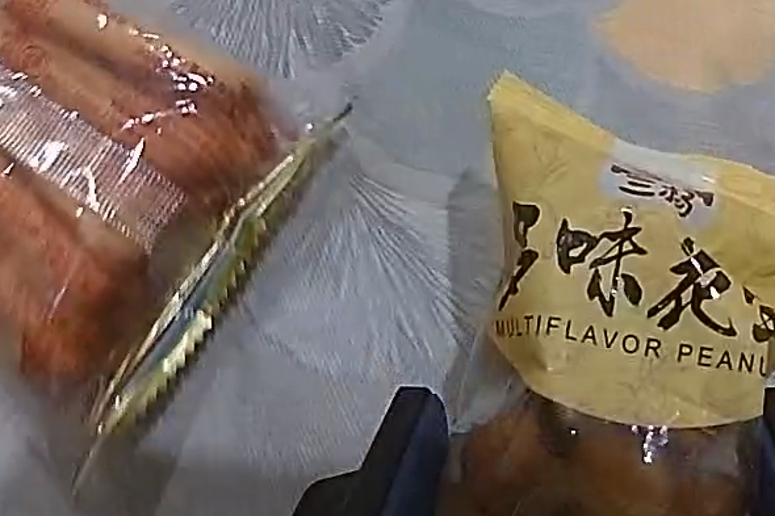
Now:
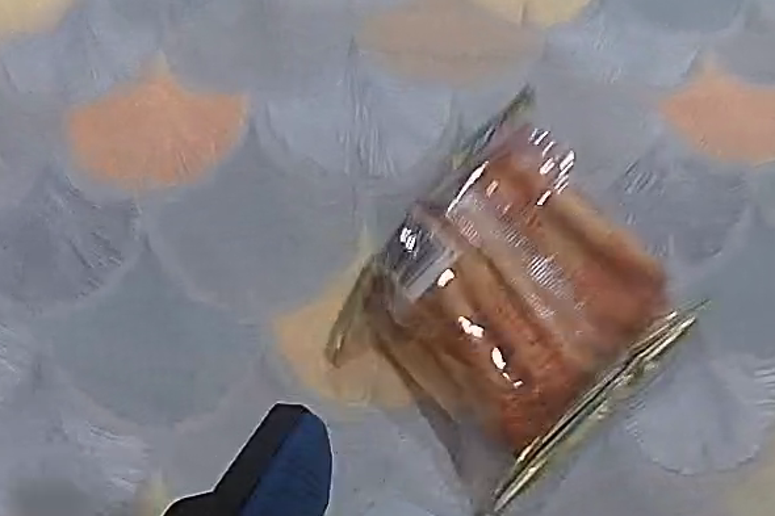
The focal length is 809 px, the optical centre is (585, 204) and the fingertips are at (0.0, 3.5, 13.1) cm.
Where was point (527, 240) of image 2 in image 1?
[30, 86]
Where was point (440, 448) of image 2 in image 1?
[23, 420]
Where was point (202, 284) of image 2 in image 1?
out of view
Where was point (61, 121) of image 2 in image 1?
out of view
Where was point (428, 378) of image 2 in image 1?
out of view
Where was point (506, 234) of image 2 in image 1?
[1, 86]
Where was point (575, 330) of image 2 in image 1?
[115, 197]
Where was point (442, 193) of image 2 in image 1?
out of view
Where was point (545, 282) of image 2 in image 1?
[63, 140]
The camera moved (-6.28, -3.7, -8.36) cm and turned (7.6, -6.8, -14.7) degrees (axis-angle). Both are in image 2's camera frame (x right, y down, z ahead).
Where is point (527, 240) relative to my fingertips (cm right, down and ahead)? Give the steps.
In image 1: (30, 86)
Lens distortion: too large to triangulate
Depth by eye ≈ 21.1 cm
Right of the camera = (x - centre x) * depth / focal length = (527 - 585) * 21.1 / 809 = -1.5 cm
Down from the camera = (y - centre y) * depth / focal length = (240 - 204) * 21.1 / 809 = 0.9 cm
Offset = (right, down, depth) - fingertips = (-1.5, 0.9, 21.1) - (0.0, 3.5, 13.1) = (-1.5, -2.6, 8.0) cm
If I closed now, would that point be between the fingertips? no
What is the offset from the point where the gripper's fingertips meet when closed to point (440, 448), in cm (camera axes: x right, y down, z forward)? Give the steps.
In image 1: (23, 420)
Lens distortion: too large to triangulate
Depth by eye ≈ 21.4 cm
Right of the camera ≈ -4.0 cm
Down from the camera ≈ 6.8 cm
Offset = (right, down, depth) - fingertips = (-4.0, 6.8, 21.4) - (0.0, 3.5, 13.1) = (-4.0, 3.3, 8.3) cm
If I closed now, would that point be between the fingertips? no
